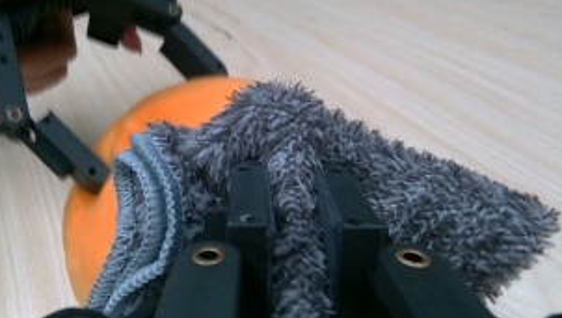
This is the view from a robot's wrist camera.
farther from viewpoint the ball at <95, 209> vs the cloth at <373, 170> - The ball.
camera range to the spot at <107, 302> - 9cm.
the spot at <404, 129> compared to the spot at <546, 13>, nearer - The spot at <404, 129>.
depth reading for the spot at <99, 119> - 32cm.
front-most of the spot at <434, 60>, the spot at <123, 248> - The spot at <123, 248>.
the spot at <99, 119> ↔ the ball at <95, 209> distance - 20cm.
